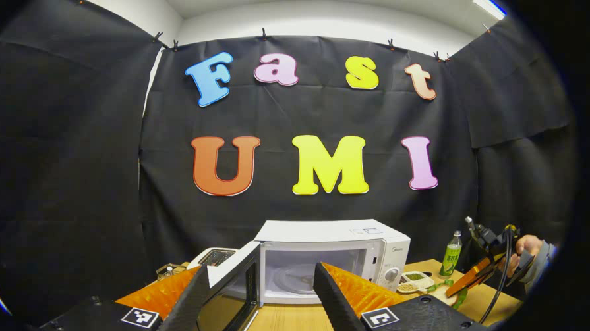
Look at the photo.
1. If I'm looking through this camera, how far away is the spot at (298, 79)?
Approximately 96.6 cm.
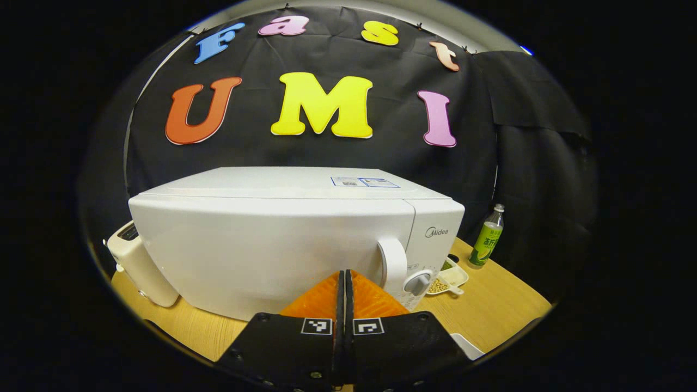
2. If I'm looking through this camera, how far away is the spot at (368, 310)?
Approximately 8.2 cm.
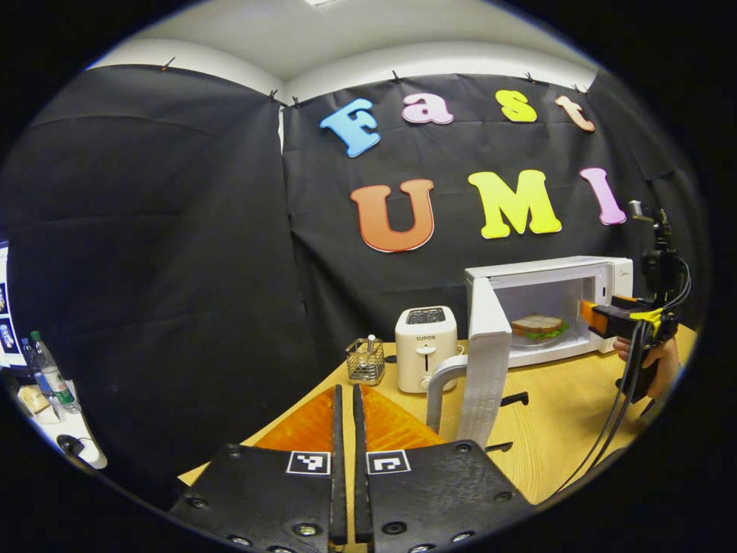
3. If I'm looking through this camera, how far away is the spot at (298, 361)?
Approximately 83.5 cm.
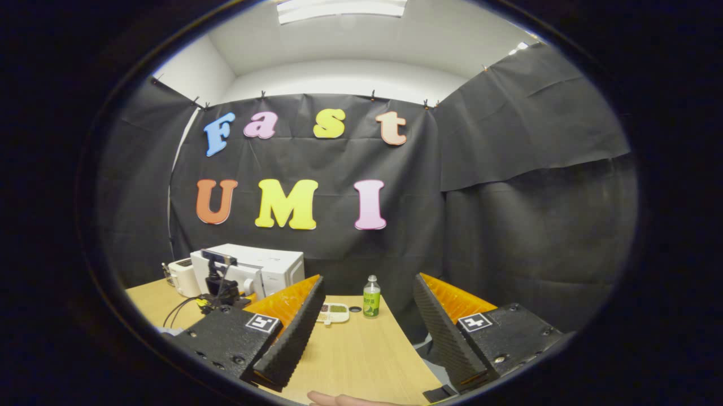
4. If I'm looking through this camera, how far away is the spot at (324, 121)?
Approximately 100.1 cm.
